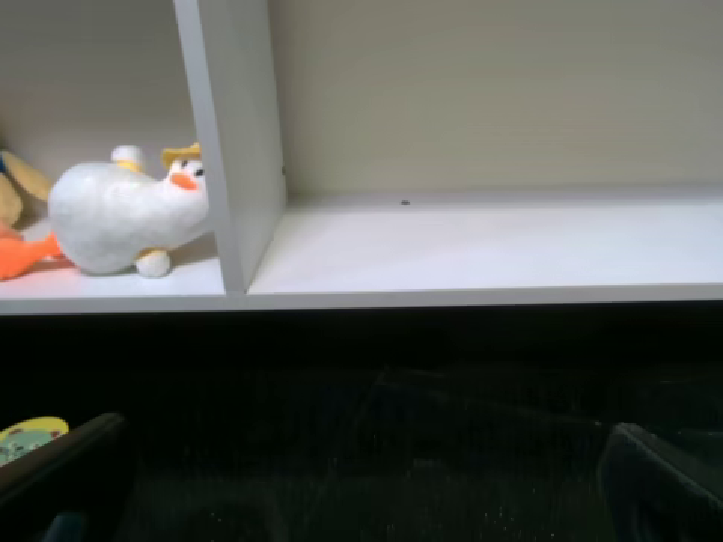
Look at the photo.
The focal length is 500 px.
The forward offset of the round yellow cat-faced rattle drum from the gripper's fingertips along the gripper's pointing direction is 0.16 meters.
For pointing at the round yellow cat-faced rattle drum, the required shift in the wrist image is down.
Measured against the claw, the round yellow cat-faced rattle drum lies left.
